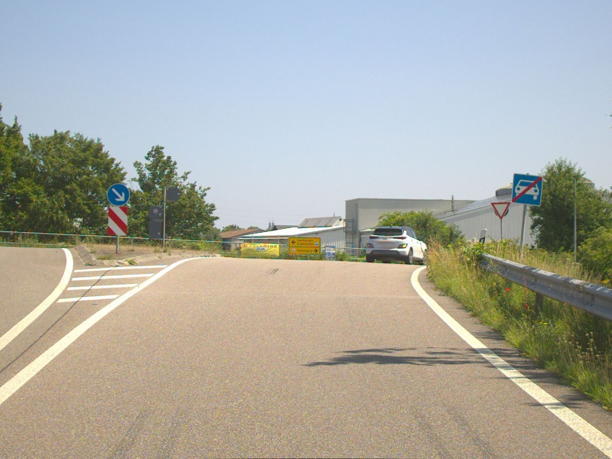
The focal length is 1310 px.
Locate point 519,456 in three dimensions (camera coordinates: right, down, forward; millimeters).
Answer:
(1291, 1361, 7927)

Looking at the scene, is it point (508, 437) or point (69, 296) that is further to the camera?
point (69, 296)

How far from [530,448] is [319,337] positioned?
6.82 metres

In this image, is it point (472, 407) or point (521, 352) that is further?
point (521, 352)

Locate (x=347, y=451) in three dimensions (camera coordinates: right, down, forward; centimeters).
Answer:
(26, 136, 810)

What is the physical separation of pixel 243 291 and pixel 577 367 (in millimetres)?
12153

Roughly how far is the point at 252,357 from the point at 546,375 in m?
3.01

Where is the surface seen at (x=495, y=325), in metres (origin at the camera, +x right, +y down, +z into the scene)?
(2.38, 1.20, 16.50)

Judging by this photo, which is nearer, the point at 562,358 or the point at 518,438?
the point at 518,438

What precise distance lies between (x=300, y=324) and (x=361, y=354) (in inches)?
131

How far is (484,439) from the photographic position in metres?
8.57

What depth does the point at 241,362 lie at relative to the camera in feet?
41.9

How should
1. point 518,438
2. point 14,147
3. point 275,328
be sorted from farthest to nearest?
point 14,147 > point 275,328 > point 518,438

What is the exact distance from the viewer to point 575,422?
9.29m

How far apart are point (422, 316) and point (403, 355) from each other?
15.3 feet

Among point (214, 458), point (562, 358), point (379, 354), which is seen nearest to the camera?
point (214, 458)

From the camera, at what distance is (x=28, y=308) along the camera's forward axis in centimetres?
1847

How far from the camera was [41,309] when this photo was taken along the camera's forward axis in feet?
59.5

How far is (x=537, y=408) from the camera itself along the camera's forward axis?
9878 millimetres

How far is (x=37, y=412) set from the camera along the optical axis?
9.48 m

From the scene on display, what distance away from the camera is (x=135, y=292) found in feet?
73.3

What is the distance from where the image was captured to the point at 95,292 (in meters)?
22.1

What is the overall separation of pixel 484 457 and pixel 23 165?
68851 mm
